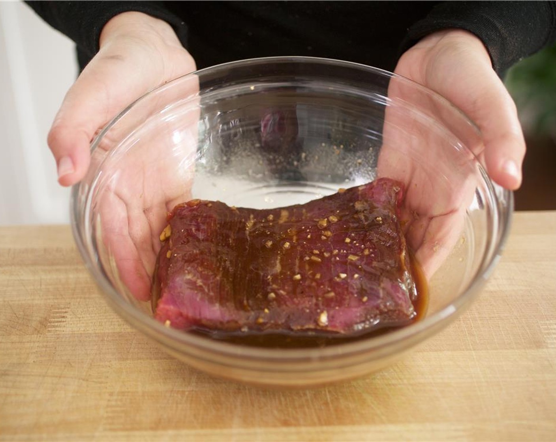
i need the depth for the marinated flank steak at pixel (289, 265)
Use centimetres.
48.1 cm
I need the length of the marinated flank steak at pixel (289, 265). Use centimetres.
14.2 cm
